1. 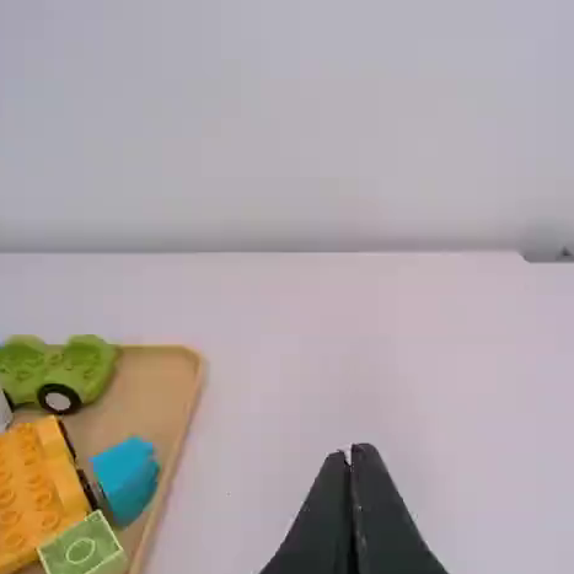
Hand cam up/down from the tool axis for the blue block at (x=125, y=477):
down
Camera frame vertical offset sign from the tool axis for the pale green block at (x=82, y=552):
down
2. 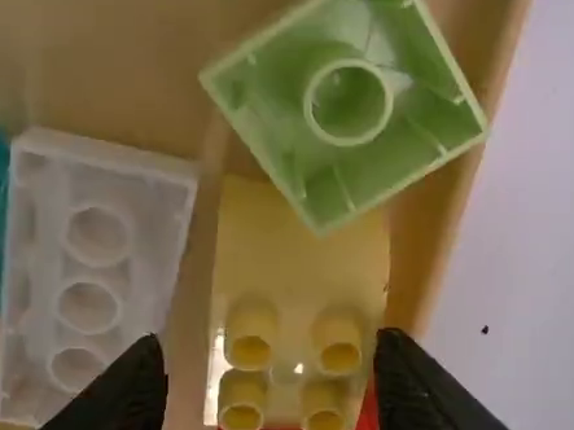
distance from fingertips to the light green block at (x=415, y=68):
2 inches
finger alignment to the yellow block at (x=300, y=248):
0 inches to the right, 1 inch up
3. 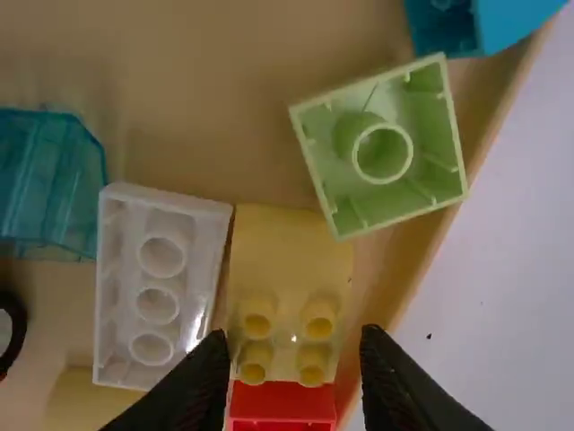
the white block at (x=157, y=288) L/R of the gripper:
left
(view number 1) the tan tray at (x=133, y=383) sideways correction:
7 inches to the left
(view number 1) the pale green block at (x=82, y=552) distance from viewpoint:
10 inches
